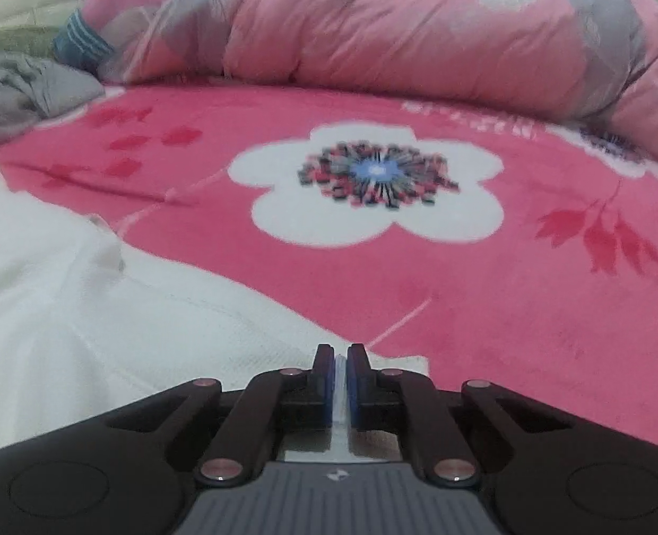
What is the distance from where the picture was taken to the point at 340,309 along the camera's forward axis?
0.730 feet

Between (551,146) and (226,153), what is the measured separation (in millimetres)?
391

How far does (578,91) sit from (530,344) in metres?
0.456

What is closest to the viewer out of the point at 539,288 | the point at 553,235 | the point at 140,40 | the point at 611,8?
the point at 539,288

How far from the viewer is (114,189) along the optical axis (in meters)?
0.319

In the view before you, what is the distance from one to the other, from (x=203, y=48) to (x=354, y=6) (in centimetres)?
25.0

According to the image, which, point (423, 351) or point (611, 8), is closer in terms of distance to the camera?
point (423, 351)

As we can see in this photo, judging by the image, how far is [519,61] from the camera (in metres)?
0.433

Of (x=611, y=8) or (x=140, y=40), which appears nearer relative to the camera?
(x=611, y=8)

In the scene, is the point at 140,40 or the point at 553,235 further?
the point at 140,40

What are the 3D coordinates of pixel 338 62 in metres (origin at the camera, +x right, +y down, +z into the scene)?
(0.013, -0.282, 0.497)

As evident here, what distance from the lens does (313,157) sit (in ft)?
1.219

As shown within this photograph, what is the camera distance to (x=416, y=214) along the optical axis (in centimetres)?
30.1

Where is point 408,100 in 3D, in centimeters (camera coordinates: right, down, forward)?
(10.9, -23.0, 50.6)

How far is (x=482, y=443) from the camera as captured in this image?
66 millimetres

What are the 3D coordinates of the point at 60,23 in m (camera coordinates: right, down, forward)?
(-0.918, -0.819, 0.922)

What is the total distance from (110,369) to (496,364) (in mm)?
182

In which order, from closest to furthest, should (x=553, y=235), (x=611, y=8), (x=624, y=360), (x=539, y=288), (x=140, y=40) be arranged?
(x=624, y=360)
(x=539, y=288)
(x=553, y=235)
(x=611, y=8)
(x=140, y=40)

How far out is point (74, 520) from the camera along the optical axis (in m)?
0.039

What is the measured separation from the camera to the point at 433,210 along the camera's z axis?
307 mm

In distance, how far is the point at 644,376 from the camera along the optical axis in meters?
0.179

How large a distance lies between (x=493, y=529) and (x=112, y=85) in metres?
0.838

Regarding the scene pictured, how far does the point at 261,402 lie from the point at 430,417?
0.037 m
